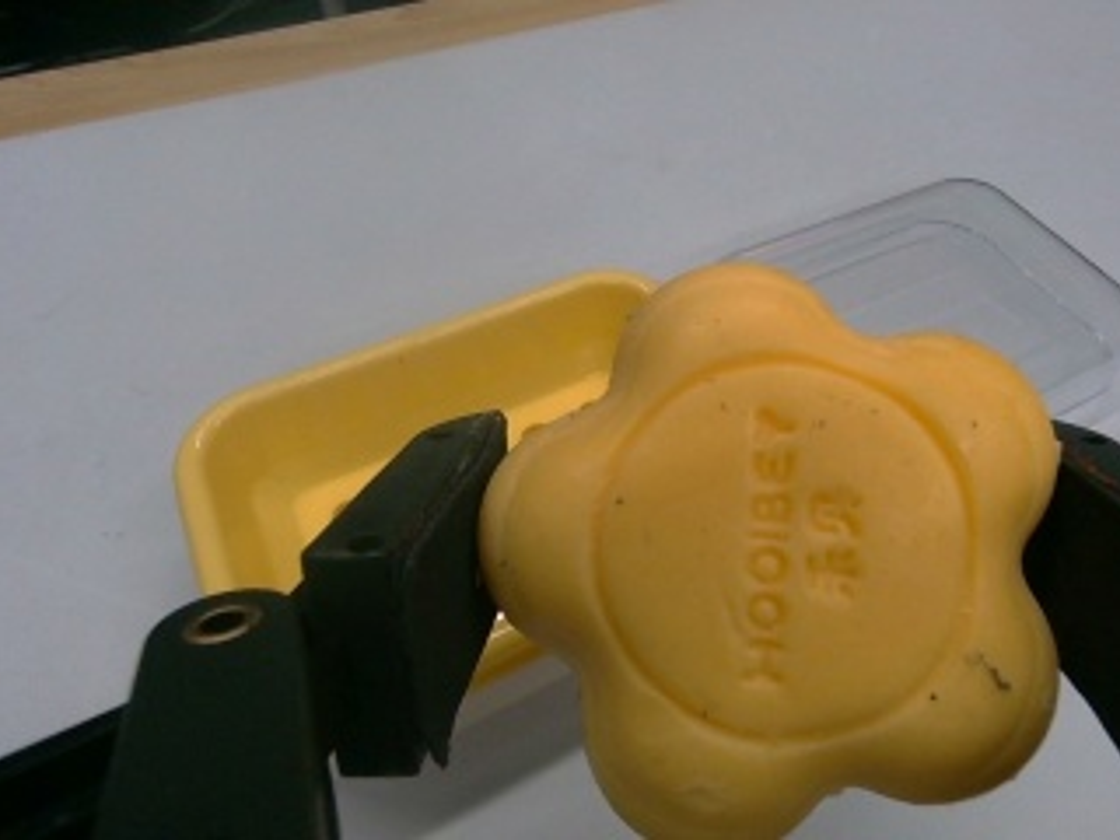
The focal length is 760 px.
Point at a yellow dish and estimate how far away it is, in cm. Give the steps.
Location: (285, 449)
Opposite edges: (191, 535), (609, 273)
Apparent span = √((609 - 191)² + (535 - 273)²) = 493 px
Real span ≈ 11.9 cm
Distance = focal length × real span / apparent span = 760 × 11.9 / 493 = 18.3 cm
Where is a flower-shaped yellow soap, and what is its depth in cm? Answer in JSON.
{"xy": [757, 526], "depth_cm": 6.8}
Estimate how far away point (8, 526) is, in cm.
19.5
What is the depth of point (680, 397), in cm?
7.0
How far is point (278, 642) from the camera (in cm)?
6.2
